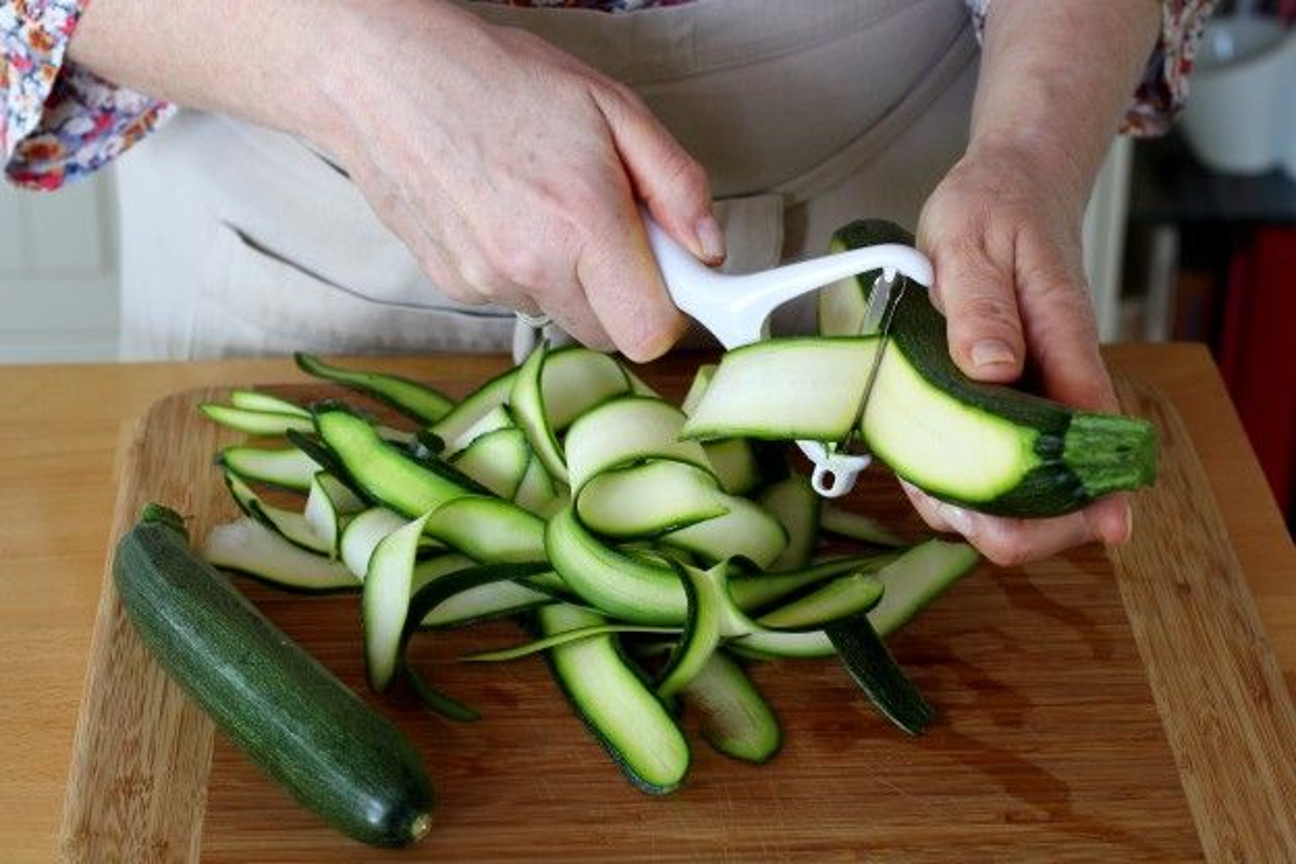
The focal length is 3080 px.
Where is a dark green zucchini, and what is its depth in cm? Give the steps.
Location: (271, 688)
Opposite edges: (121, 543), (416, 838)
Size in the image = sqrt((416 - 121)**2 + (838 - 543)**2) = 417 px
True size ~ 16.5 cm
Distance = focal length * true size / size in the image = 3080 * 16.5 / 417 = 121.9 cm
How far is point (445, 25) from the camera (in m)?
1.296
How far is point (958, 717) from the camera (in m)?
1.271
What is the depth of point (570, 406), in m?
1.377
